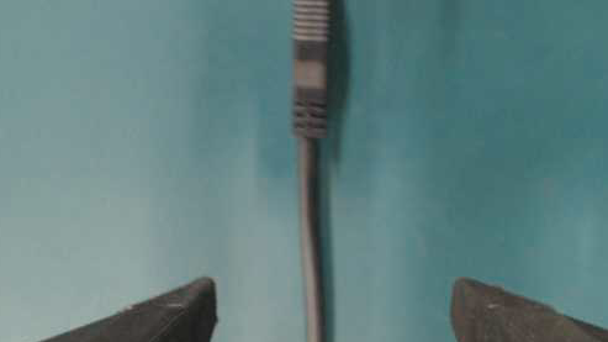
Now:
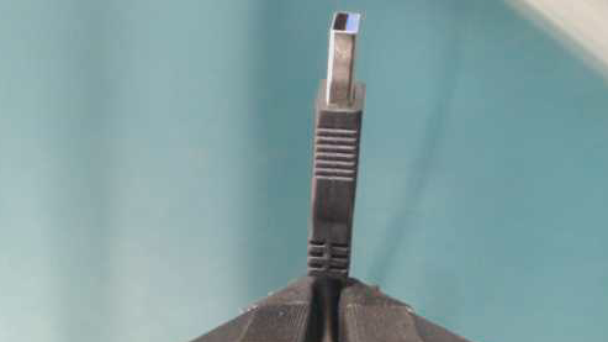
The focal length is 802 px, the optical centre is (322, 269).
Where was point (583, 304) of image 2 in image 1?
out of view
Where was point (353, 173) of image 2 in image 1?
moved
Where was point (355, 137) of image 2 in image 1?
moved
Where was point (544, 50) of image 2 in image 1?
out of view
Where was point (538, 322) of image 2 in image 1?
out of view
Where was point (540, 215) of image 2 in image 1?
out of view
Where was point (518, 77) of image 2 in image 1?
out of view
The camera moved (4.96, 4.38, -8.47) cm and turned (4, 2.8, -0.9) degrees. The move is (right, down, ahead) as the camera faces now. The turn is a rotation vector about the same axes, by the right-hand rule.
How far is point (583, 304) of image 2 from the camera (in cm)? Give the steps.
Same point in image 1: out of view, so can't triangulate
Depth: about 30.5 cm
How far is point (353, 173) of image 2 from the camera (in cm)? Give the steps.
Same point in image 1: it moved, so can't triangulate
Depth: about 15.1 cm
